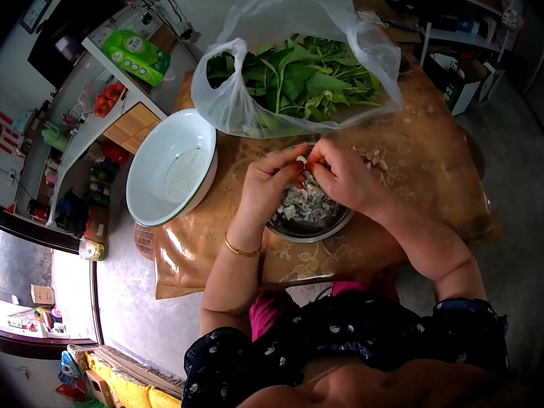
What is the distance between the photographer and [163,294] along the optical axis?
1.491 feet

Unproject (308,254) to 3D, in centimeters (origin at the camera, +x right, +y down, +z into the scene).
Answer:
(6.5, 9.1, 36.2)

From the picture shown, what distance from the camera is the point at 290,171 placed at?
0.287m

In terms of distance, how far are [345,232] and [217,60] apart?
0.421m

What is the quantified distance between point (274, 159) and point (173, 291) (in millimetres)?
405

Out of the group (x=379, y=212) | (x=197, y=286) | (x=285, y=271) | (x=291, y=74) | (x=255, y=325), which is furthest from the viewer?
(x=255, y=325)

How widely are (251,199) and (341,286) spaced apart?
37.6 centimetres

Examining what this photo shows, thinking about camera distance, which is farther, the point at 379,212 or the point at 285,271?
the point at 285,271

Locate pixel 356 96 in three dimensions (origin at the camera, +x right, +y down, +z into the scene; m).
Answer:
(0.179, -0.231, 0.379)

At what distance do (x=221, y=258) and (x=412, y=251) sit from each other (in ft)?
0.958

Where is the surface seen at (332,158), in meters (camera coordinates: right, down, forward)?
(0.077, -0.057, 0.254)

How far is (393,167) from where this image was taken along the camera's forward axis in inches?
14.05

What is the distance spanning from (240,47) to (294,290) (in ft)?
3.747

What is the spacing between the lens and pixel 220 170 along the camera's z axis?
0.476m

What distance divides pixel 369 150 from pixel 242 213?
0.273 metres

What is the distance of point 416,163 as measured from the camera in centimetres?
34.1

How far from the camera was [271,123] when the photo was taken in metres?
0.298

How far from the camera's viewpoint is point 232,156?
48.1 cm

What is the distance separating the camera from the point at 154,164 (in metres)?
0.518

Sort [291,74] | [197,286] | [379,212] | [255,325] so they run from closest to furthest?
1. [379,212]
2. [291,74]
3. [197,286]
4. [255,325]

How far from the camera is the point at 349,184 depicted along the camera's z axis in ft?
0.798

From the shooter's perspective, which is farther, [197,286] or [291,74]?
[197,286]
